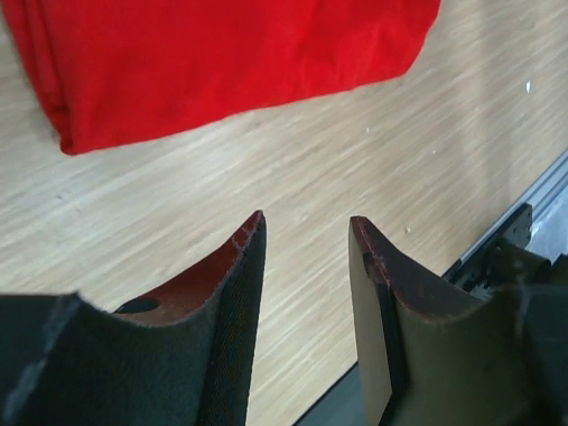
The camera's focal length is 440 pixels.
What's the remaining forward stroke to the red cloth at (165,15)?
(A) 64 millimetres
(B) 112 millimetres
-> (B)
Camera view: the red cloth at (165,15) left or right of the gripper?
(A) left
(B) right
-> (A)
